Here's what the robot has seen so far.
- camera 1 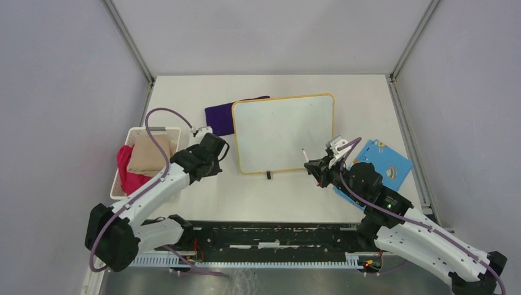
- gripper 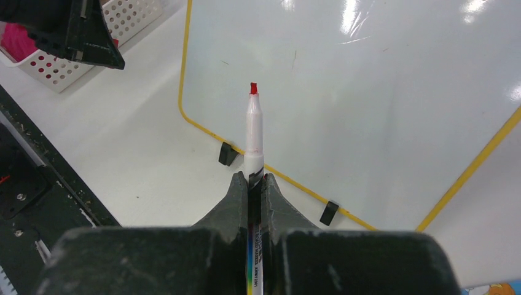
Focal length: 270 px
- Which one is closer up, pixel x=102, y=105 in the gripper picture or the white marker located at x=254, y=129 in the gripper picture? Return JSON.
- {"estimate": "white marker located at x=254, y=129 in the gripper picture"}
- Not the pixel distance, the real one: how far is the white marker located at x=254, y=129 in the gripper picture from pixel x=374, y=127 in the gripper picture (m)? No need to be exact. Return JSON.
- {"estimate_m": 0.18}
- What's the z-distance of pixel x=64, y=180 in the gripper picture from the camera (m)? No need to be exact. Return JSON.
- {"estimate_m": 0.41}
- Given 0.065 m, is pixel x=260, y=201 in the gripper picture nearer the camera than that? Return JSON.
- {"estimate": false}
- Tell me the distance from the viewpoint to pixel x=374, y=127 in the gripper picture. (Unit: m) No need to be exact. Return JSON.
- {"estimate_m": 0.26}
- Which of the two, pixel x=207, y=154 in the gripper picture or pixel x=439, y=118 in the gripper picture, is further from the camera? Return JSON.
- {"estimate": "pixel x=207, y=154 in the gripper picture"}
